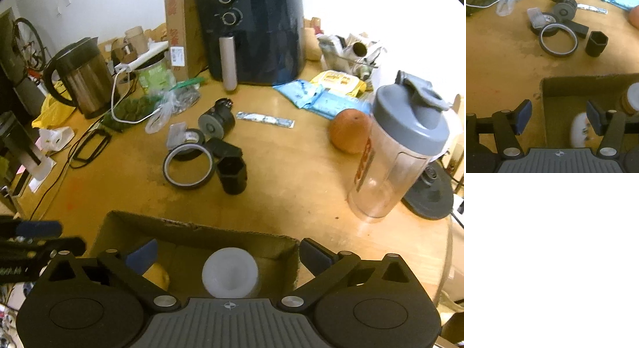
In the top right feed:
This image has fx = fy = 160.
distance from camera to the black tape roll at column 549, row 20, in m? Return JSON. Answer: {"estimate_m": 0.400}
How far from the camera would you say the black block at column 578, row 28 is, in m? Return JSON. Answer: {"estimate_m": 0.392}
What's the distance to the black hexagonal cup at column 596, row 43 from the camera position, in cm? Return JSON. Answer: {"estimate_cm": 32.9}
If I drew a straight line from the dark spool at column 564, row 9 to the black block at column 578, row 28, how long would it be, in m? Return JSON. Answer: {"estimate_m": 0.059}
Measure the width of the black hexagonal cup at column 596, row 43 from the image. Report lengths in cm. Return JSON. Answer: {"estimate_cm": 4.0}
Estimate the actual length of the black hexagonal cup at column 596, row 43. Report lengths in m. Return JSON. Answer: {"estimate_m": 0.060}
